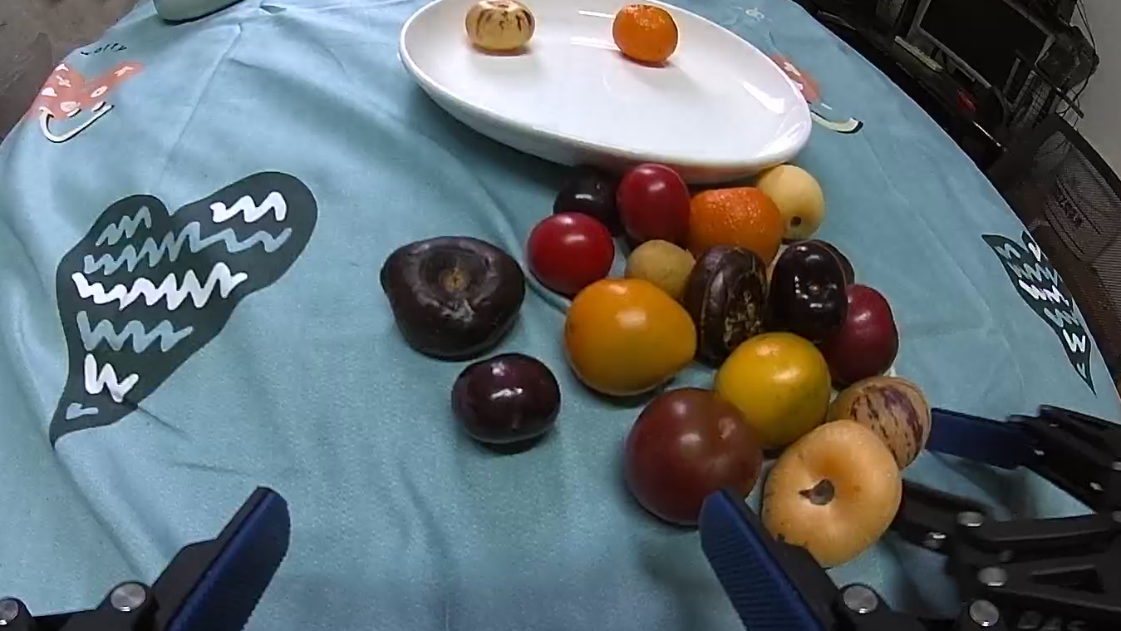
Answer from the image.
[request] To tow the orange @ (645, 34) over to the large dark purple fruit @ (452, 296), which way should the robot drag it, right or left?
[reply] Left.
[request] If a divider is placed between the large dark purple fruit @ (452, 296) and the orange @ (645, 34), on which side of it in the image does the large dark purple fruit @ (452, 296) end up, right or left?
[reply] Left.
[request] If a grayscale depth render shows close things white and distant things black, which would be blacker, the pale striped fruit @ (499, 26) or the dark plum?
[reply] The pale striped fruit.
